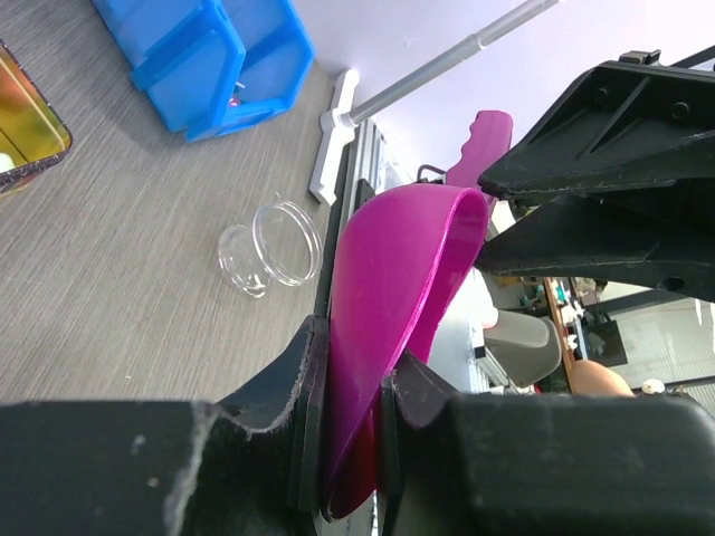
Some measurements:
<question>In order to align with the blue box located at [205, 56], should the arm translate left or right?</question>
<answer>From what I can see, left.</answer>
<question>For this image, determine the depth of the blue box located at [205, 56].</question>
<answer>Around 349mm.</answer>
